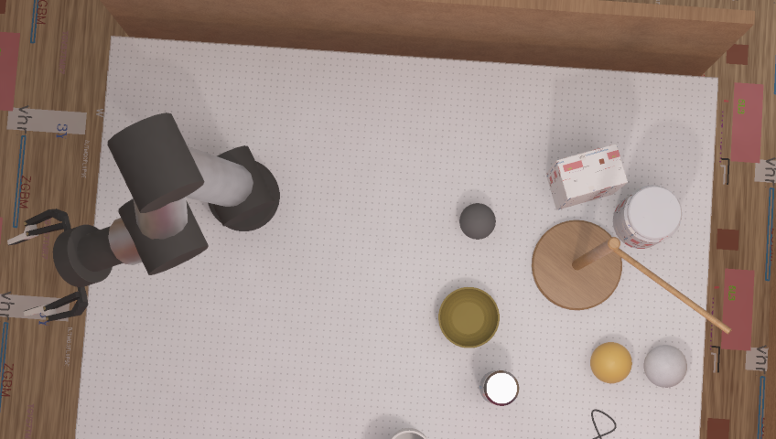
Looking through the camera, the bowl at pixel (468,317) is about 2.49 meters away.
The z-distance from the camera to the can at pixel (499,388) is 2.35 meters.
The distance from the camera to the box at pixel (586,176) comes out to 2.34 meters.
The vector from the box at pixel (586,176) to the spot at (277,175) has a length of 0.50 meters.
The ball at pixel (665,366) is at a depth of 2.42 meters.
